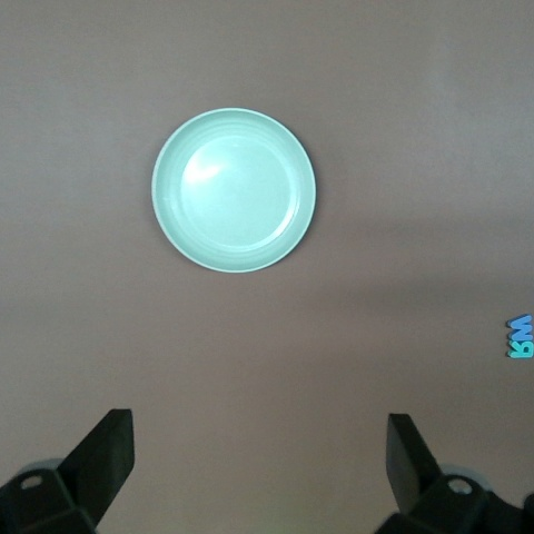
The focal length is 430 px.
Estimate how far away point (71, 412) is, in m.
0.60
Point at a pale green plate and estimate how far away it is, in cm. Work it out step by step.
Location: (234, 175)
Edge pixels: (234, 108), (234, 272)
Span in the image = 272 − 108 = 164 px
Physical span ≈ 20.0 cm
Distance from the camera = focal length × physical span ÷ span in the image = 430 × 20.0 ÷ 164 = 52.4 cm
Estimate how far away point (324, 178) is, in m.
0.56
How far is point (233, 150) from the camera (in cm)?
54.0
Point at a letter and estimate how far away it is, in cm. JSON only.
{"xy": [523, 349], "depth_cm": 62.3}
